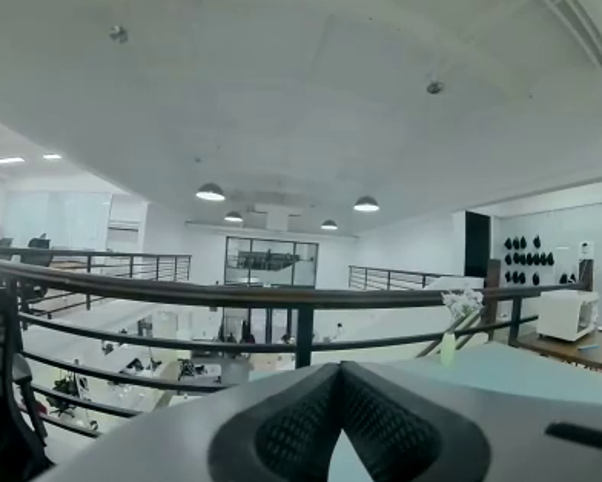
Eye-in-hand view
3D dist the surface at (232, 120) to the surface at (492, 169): 424 cm
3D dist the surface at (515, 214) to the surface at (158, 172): 780 cm
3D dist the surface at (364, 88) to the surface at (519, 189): 251 cm
